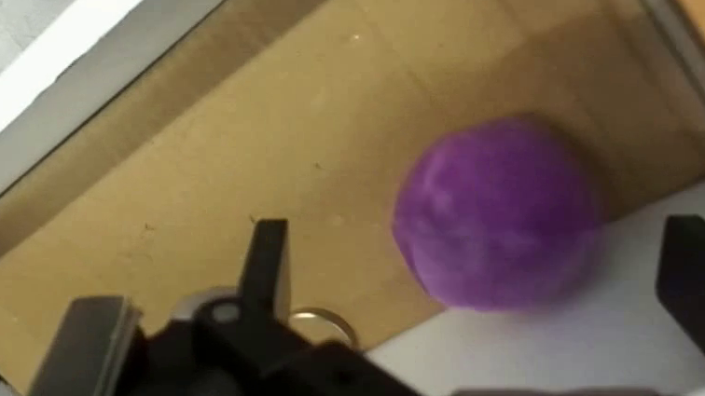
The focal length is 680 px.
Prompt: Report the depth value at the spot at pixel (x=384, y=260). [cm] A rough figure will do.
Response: 28

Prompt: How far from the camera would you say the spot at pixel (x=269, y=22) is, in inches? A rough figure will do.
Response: 9

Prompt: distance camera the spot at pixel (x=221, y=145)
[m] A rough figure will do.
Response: 0.27

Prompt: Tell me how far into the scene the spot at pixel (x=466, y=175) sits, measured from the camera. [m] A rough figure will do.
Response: 0.22

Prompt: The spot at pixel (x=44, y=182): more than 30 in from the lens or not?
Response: nope

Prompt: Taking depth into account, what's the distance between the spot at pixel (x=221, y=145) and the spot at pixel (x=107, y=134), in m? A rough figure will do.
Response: 0.05

